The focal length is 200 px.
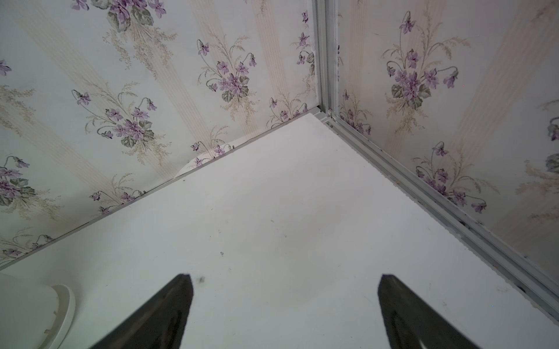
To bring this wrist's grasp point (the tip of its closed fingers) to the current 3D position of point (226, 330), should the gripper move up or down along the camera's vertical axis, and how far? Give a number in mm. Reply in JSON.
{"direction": "down", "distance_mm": 134}

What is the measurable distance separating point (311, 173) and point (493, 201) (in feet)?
0.874

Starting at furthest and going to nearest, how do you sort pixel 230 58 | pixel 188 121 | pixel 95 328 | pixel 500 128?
pixel 188 121, pixel 230 58, pixel 95 328, pixel 500 128

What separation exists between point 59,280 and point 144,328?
451 mm

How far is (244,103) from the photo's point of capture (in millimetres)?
455

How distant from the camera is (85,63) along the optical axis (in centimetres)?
31.0

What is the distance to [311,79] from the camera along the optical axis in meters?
0.493

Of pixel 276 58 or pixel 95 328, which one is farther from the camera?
pixel 276 58

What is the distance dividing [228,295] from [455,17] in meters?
0.438

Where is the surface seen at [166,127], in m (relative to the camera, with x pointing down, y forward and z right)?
(-0.091, 0.412, -0.240)

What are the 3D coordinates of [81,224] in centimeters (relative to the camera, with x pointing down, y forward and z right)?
(10.8, 43.9, -44.8)

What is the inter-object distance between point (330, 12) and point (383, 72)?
0.159 metres

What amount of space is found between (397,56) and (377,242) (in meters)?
0.277

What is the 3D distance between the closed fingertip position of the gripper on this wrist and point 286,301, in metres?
0.188

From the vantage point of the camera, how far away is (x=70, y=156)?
0.368m

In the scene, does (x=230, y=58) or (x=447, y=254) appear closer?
(x=447, y=254)

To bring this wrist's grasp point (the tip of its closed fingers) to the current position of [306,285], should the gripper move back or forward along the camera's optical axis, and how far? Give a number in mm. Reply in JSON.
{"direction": "forward", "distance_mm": 164}

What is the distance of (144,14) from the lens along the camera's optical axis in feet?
1.008

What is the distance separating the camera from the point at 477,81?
0.791 feet

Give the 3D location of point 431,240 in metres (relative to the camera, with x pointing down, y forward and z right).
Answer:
(0.084, 0.262, 0.202)

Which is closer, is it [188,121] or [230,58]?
[230,58]

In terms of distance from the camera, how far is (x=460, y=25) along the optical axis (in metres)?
0.234

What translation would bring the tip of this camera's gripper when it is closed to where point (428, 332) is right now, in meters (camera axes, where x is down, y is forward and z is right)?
(-0.002, -0.031, 0.047)

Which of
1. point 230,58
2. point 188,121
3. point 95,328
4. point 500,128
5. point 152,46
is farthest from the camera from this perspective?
point 188,121

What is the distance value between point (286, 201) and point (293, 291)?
0.134 metres

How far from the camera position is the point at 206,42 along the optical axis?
14.23 inches

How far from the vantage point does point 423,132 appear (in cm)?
33.5
